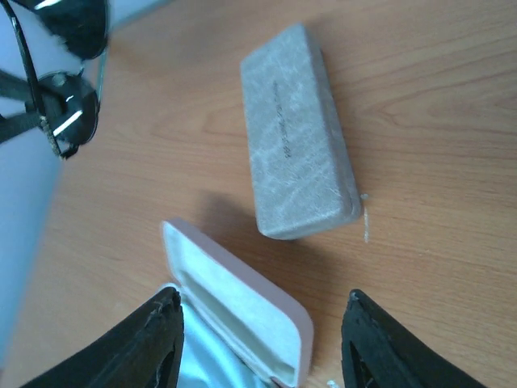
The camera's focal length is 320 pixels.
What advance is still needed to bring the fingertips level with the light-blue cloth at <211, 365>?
8.3 cm from the fingertips.
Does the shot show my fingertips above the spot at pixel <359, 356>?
Yes.
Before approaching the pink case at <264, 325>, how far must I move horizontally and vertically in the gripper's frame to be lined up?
It's 0.2 cm to the right and 11.7 cm down.
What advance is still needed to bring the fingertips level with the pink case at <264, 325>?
8.8 cm from the fingertips.
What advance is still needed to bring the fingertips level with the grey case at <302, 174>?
12.2 cm from the fingertips.
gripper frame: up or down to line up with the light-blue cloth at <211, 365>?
It's down.
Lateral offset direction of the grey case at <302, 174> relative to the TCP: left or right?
right
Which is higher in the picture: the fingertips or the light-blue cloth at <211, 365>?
The fingertips are higher in the picture.
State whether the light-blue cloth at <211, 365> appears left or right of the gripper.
Confirmed: left.
